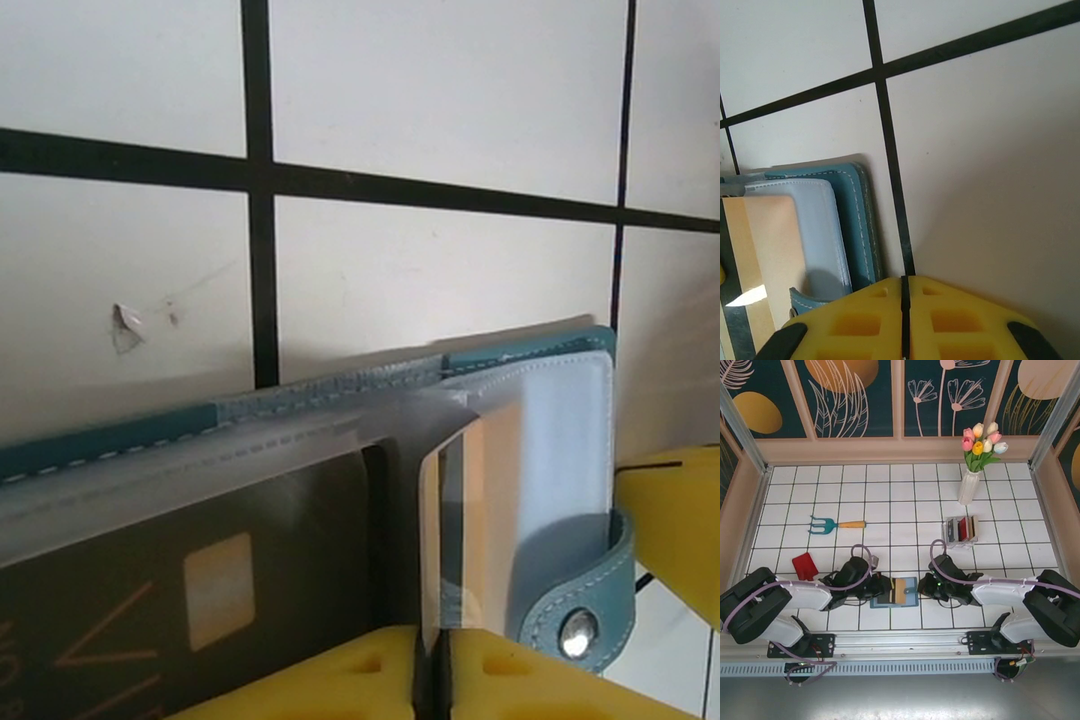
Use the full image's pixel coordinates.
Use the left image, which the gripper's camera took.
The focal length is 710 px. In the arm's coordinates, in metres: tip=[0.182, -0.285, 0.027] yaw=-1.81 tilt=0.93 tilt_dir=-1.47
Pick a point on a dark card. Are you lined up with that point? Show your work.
Dark card: at (122, 633)
Spot straight below the gripper: (375, 635)
Error right in the image ~ -0.036 m
Error up in the image ~ 0.016 m
Image right, in the arm's axes = (cos(yaw), sin(yaw)) = (cos(-1.81), sin(-1.81)) = (-0.237, -0.972)
Image up, in the arm's axes = (-sin(yaw), cos(yaw)) = (0.972, -0.237)
Move = error right * image right + error up * image up = -0.036 * (-0.237, -0.972) + 0.016 * (0.972, -0.237) = (0.024, 0.031) m
Target = tip + move = (0.182, -0.285) + (0.024, 0.031) = (0.206, -0.254) m
Length of the move = sqrt(0.024**2 + 0.031**2) = 0.039 m
Lined up (within 0.02 m)? 0.039 >= 0.02, so no
